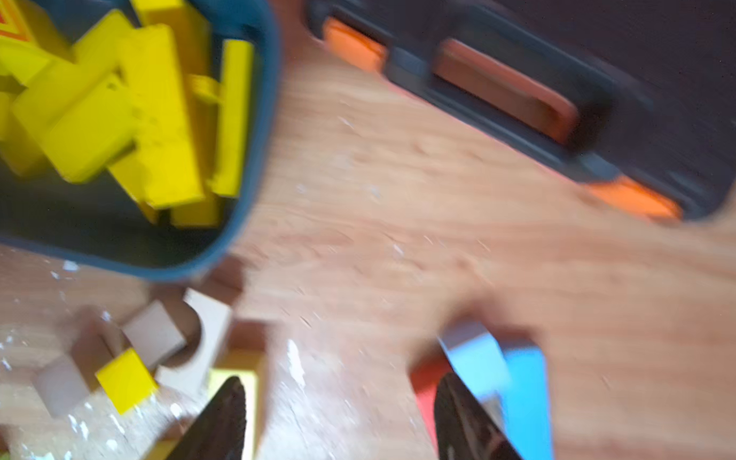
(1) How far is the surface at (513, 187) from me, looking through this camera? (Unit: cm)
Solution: approximately 26.1 centimeters
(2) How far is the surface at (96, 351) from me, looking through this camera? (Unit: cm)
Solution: approximately 24.5 centimeters
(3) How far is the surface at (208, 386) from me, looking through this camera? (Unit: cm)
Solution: approximately 23.8 centimeters
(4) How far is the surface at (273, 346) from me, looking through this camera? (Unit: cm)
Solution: approximately 26.2 centimeters
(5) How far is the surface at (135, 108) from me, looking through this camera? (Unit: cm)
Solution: approximately 18.7 centimeters
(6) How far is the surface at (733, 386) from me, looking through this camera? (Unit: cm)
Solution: approximately 28.1 centimeters
